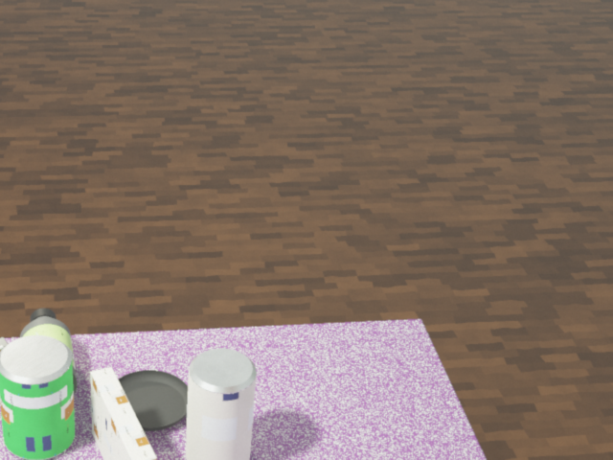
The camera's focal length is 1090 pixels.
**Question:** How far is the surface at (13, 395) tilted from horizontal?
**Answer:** Approximately 90 deg

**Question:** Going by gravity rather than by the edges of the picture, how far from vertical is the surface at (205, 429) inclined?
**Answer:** Approximately 0 deg

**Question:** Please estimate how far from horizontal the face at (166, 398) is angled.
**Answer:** Approximately 0 deg

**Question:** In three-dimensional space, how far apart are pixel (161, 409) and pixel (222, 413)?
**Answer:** Approximately 147 millimetres

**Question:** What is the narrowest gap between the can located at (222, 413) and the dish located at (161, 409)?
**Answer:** Approximately 25 millimetres

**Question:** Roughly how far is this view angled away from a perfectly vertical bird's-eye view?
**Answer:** Approximately 58 deg

